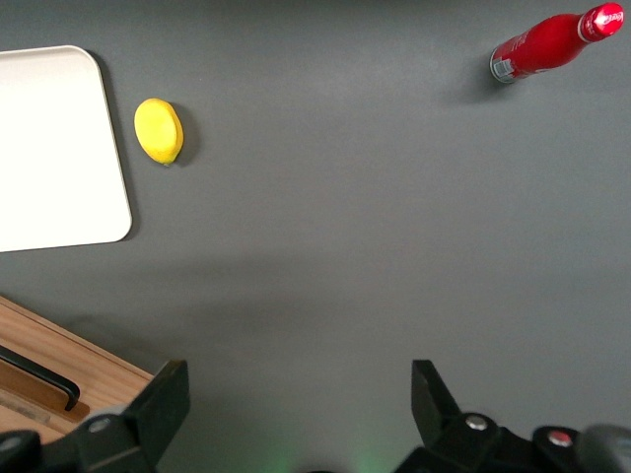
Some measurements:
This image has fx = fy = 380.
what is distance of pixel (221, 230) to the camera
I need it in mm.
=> It's about 566 mm away.
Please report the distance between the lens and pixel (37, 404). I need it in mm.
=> 468 mm or so.
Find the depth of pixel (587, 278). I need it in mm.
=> I'd estimate 586 mm.
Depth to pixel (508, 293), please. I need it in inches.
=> 23.3 in, roughly.
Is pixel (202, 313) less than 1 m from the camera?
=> Yep.
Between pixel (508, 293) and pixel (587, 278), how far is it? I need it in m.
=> Close to 0.124 m.
